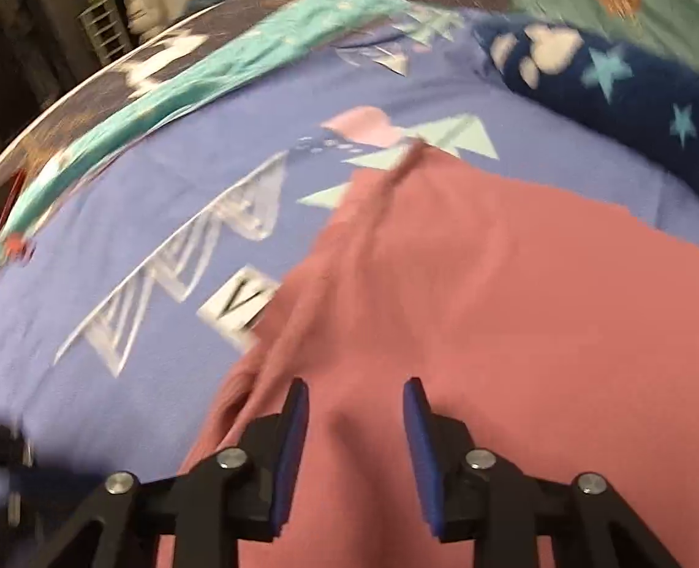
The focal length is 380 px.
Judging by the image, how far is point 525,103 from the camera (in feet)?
1.038

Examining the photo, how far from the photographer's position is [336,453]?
13.5 centimetres

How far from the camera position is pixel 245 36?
53.8cm

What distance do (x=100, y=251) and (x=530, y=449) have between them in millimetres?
341

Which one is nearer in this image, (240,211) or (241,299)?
(241,299)

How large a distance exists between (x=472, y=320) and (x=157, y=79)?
2.079ft

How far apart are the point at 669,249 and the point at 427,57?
1.337 ft

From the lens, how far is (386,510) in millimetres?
118

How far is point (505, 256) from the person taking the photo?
0.180 metres

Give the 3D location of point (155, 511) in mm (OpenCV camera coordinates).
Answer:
(-42, 49, 63)

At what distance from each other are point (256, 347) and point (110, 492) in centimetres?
11.0

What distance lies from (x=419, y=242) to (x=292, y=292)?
0.231 ft

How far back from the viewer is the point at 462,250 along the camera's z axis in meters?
0.186

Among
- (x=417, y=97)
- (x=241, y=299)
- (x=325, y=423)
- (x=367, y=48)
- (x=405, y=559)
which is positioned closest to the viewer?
(x=405, y=559)

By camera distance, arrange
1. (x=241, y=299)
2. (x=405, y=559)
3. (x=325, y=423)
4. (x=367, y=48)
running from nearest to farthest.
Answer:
(x=405, y=559) < (x=325, y=423) < (x=241, y=299) < (x=367, y=48)

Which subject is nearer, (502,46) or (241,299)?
(241,299)

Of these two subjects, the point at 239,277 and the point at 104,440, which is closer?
the point at 104,440

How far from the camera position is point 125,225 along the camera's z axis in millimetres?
296

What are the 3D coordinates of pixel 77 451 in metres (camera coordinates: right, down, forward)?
(-0.152, 0.092, 0.153)

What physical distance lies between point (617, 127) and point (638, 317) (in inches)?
7.67

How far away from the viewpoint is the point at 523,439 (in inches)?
4.89

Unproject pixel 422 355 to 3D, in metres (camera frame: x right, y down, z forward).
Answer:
(0.031, 0.030, 0.155)

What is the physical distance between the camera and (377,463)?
129 mm
